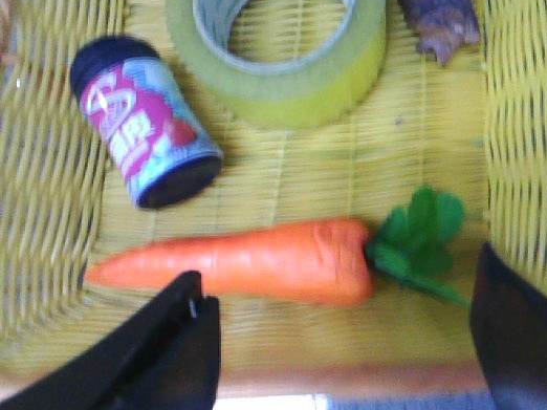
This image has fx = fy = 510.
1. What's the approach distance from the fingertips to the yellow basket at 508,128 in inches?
6.5 in
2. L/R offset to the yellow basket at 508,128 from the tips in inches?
right 3.5 in
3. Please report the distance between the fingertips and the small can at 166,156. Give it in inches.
6.0 in
